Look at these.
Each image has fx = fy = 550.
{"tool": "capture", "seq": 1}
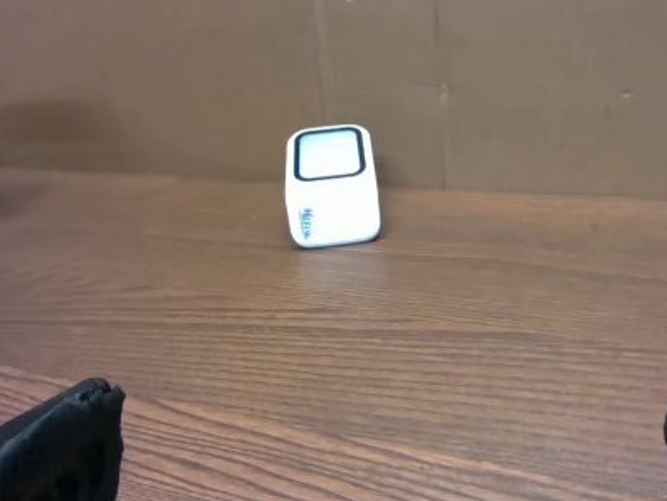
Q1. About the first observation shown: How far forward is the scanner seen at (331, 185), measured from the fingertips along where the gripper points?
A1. Approximately 41.8 centimeters.

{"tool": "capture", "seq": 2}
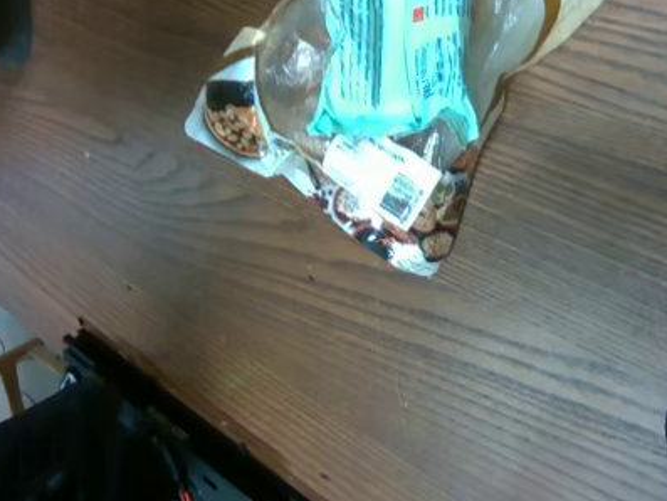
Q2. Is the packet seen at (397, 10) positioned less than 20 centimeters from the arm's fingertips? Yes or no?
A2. Yes.

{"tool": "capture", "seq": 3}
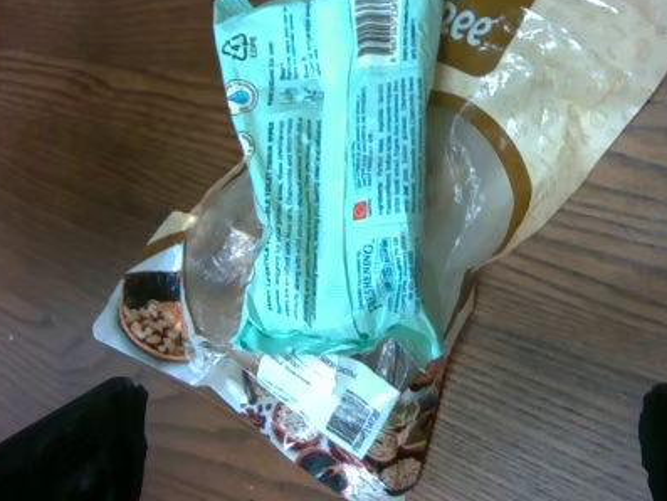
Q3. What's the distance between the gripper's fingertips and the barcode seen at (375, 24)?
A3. 11.6 centimeters, roughly.

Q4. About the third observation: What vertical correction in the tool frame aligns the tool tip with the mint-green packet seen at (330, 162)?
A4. The mint-green packet seen at (330, 162) is 1.5 centimeters up.

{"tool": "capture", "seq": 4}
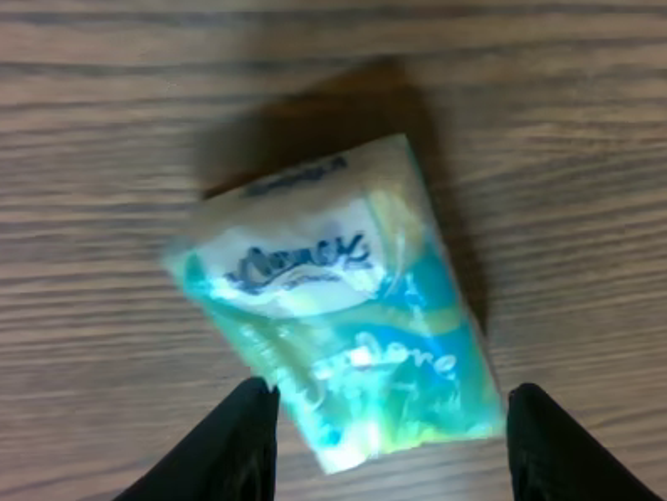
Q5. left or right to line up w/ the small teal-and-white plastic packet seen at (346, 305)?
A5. Hmm, left.

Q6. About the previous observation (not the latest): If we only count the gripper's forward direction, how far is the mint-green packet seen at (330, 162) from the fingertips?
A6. Something like 8.4 centimeters.

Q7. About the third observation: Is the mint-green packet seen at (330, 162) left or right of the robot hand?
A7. Left for the mint-green packet seen at (330, 162).

